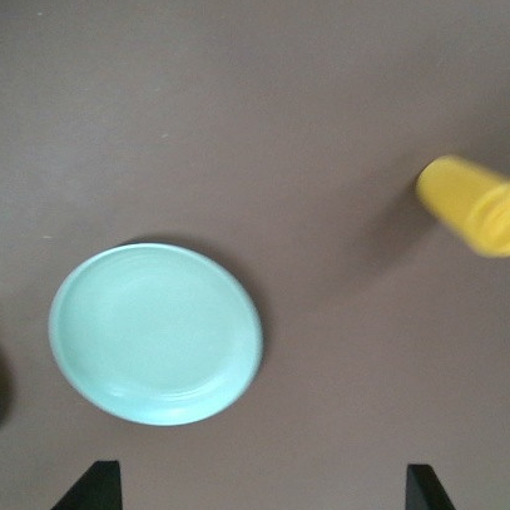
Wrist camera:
Tell me how far into the scene the blurred yellow tag located at column 481, row 206 sits, measured from the camera. Answer in cm. -> 32.3 cm
I'm trying to aim at the blurred yellow tag located at column 481, row 206 — tell me the sideways and up/down shift. Answer in cm. -> 13.3 cm right / 10.2 cm up
